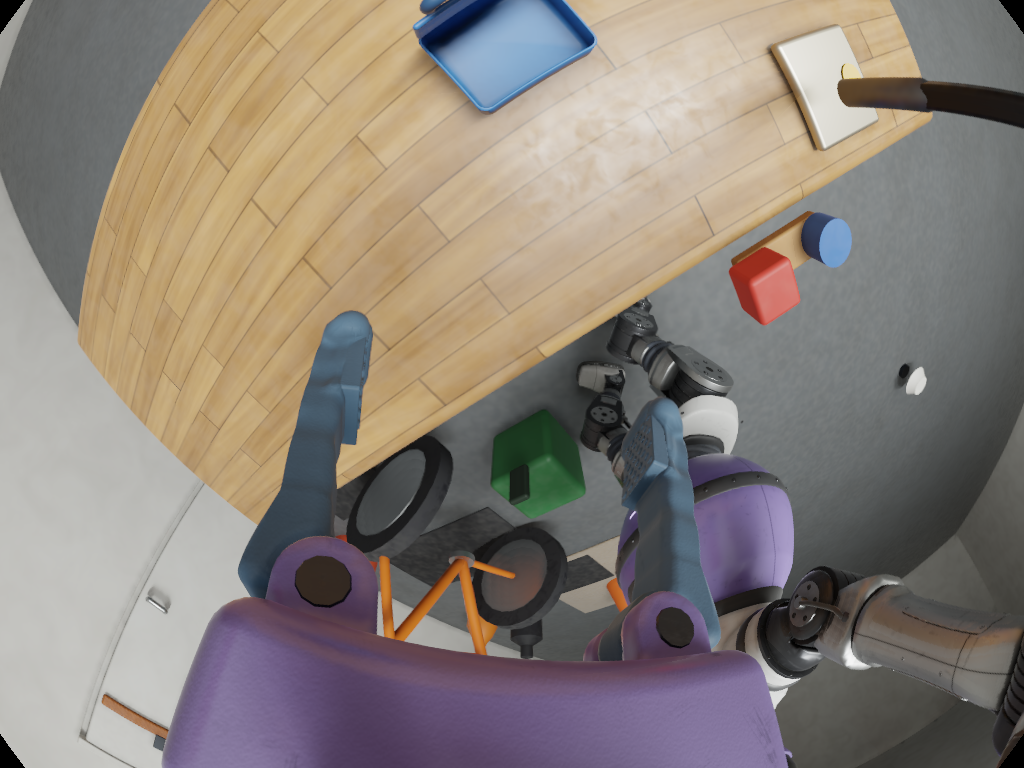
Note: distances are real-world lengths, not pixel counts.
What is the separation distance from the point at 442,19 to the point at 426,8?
0.089 metres

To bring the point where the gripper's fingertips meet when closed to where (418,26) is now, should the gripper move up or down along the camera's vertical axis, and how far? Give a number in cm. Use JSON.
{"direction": "up", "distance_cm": 26.2}

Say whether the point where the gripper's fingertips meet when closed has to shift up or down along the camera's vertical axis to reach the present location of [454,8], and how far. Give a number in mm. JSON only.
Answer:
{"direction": "up", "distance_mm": 308}

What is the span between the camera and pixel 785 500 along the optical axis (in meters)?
0.518

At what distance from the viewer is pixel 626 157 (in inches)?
14.28

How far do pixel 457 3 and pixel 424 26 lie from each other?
3.2 centimetres

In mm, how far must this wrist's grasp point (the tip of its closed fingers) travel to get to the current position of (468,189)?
342

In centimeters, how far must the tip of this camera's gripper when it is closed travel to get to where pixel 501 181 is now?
34.0

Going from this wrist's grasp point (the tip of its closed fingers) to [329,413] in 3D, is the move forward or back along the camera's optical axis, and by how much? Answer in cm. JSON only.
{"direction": "back", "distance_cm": 5.3}

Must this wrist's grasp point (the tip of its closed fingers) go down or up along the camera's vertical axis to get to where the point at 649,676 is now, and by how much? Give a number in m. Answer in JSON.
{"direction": "down", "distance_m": 0.040}

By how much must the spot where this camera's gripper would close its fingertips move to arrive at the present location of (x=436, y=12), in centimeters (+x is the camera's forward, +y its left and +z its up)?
(3.6, 5.3, 27.1)

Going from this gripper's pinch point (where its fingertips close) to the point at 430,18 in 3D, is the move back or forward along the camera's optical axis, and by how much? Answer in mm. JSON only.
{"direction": "forward", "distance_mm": 39}

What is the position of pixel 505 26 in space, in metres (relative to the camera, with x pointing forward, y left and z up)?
(0.275, 0.007, 0.390)

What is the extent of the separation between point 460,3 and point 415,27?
2.02 inches

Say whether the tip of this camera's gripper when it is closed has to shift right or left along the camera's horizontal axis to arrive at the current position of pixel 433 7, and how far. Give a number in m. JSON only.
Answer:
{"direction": "left", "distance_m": 0.052}

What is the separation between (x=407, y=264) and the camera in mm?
439

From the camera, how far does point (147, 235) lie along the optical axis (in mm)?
377

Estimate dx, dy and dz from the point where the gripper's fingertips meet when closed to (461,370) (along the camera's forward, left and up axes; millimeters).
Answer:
(388, 70, 20)

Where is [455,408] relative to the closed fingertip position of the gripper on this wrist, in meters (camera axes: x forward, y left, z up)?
(0.426, 0.084, -0.036)

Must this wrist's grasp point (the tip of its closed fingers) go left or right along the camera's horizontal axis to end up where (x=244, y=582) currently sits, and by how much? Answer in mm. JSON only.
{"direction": "left", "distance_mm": 44}
